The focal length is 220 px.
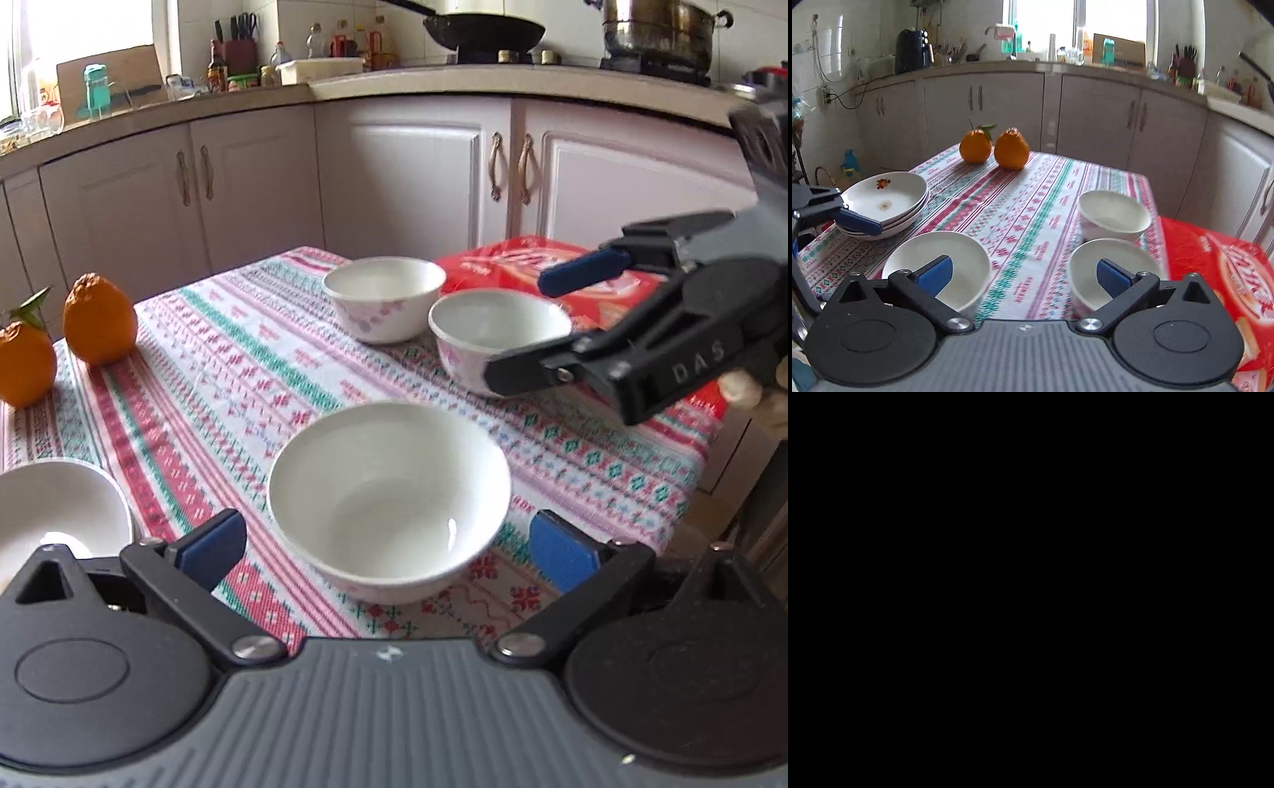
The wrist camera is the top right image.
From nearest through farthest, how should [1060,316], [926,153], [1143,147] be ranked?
[1060,316]
[1143,147]
[926,153]

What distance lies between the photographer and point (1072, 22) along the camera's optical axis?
3.891 feet

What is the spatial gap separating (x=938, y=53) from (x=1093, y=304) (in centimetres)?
183.8

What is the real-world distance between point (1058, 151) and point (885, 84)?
1.301 meters

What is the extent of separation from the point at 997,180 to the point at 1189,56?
4.937 ft

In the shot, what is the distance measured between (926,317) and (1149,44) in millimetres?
1781

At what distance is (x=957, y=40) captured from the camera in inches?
52.65

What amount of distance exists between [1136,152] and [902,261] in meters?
1.106

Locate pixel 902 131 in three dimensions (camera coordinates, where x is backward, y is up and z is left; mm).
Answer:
(-1368, 538, 871)

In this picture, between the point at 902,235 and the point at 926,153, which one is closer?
the point at 902,235

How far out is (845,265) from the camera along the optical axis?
9.58 inches

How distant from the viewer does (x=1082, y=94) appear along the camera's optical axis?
3.121 feet

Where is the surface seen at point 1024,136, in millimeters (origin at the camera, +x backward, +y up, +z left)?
(-1159, 376, 6)

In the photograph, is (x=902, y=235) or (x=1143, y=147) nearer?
(x=902, y=235)

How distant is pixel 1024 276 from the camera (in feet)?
0.880

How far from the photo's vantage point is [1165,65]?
3.496ft

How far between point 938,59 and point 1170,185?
1.673 metres

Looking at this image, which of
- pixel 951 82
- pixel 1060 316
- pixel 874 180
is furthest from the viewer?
pixel 951 82

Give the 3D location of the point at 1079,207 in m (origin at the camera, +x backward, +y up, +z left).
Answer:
(-0.302, -0.001, -0.075)

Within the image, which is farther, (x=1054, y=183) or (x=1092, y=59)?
(x=1092, y=59)

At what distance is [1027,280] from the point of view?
26.2 centimetres

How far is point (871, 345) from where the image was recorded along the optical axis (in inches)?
1.46

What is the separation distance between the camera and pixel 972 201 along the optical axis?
1.325 ft
